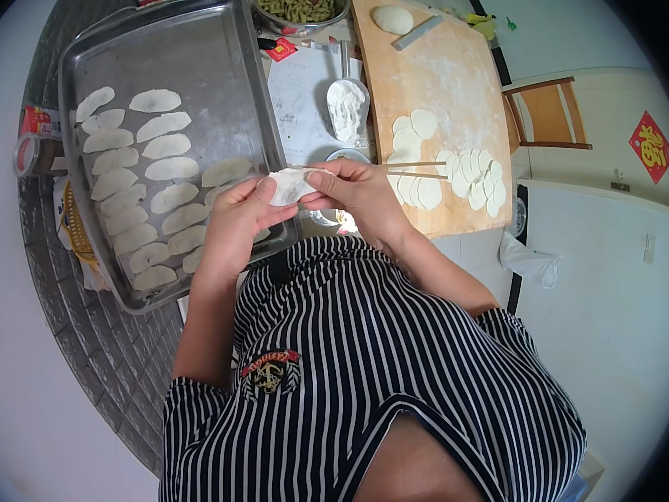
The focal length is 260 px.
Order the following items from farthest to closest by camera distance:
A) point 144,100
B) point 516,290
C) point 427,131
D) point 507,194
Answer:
point 516,290
point 507,194
point 427,131
point 144,100

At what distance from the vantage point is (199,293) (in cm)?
27.0

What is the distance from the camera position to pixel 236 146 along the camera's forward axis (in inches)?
17.71

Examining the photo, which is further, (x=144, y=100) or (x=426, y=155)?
(x=426, y=155)

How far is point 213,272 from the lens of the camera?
26.7 centimetres

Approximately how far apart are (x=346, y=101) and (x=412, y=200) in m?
0.28

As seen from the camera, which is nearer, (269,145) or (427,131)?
(269,145)

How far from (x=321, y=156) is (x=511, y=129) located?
1366 millimetres

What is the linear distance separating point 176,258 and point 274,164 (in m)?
0.27

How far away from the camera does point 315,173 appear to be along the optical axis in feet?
0.95

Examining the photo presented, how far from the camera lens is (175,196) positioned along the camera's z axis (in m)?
0.40

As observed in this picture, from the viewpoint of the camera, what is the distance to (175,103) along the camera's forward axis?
1.158 feet

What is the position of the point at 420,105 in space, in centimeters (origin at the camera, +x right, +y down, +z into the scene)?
(22.4, -36.5, 54.4)

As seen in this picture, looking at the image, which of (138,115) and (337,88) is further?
(337,88)

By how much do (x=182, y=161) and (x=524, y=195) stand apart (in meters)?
2.51

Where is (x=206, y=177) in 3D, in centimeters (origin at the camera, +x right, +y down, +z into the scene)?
(-24.1, -14.2, 43.0)

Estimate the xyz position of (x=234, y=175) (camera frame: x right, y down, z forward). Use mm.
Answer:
(-193, -148, 458)

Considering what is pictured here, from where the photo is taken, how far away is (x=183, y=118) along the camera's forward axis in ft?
1.22

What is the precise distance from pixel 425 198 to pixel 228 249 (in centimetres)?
50.5

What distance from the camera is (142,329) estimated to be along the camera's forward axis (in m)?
0.69

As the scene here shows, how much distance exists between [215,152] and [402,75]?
474 millimetres

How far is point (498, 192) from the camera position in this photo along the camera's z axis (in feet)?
2.29

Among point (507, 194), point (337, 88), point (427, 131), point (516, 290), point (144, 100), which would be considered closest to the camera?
point (144, 100)
